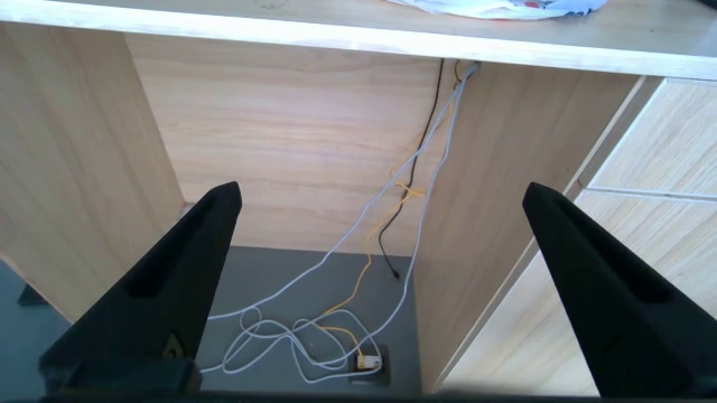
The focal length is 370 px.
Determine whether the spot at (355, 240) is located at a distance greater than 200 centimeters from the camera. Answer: nope
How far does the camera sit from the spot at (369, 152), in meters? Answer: 0.994 meters
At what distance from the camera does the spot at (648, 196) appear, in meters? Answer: 0.406 meters
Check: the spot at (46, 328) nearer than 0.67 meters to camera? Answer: nope
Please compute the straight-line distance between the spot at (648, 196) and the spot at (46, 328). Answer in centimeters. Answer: 137.4 centimeters
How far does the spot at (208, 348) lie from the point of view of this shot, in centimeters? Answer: 108.4 centimeters
